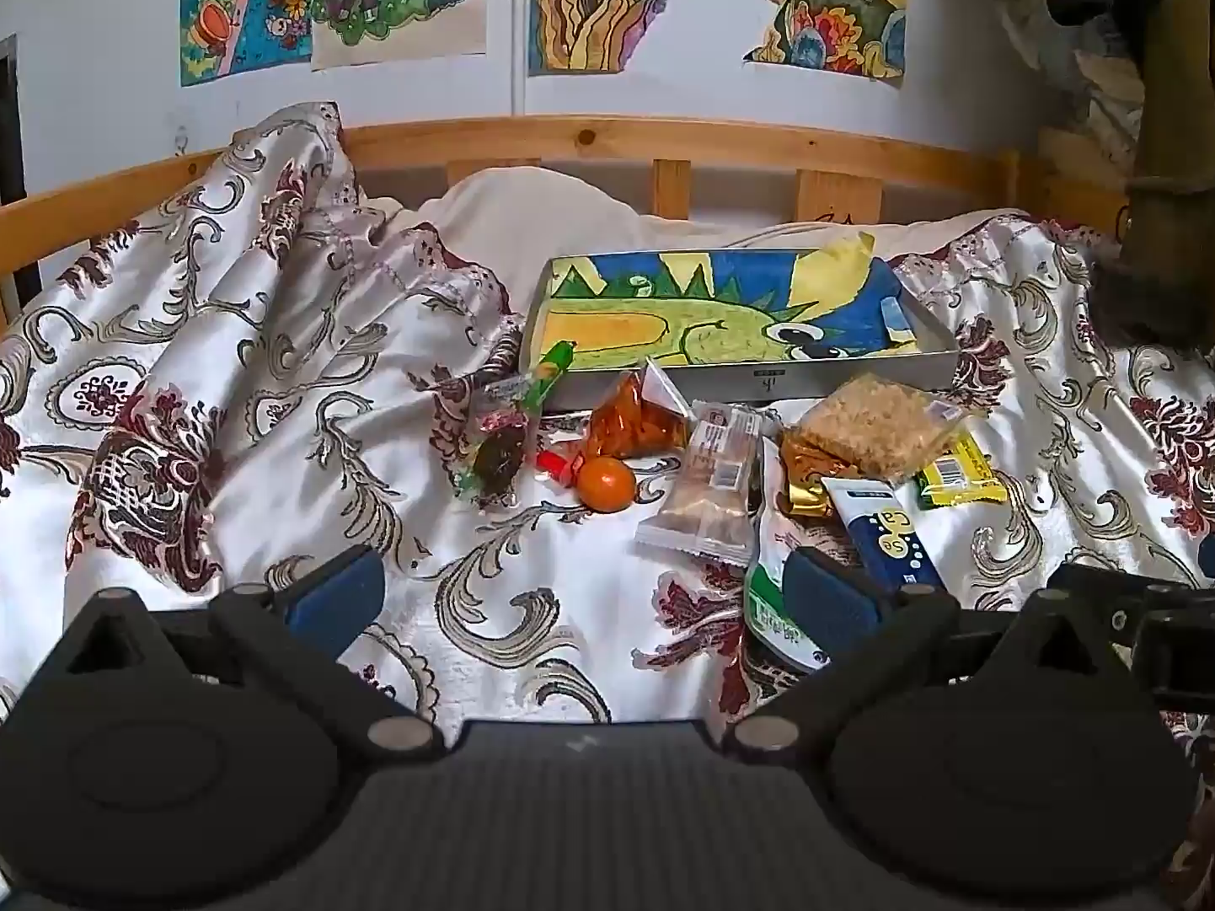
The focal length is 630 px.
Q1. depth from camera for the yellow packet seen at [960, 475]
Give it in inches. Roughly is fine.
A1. Looks like 13 inches.

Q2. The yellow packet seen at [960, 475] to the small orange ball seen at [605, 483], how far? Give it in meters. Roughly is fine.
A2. My estimate is 0.22 meters.

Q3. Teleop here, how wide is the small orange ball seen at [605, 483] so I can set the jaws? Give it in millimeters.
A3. Best guess: 35 millimeters.

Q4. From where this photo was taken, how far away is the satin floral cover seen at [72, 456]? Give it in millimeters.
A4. The camera is 249 millimeters from the satin floral cover seen at [72, 456].

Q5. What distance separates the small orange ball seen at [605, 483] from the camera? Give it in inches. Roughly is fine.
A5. Roughly 14 inches.

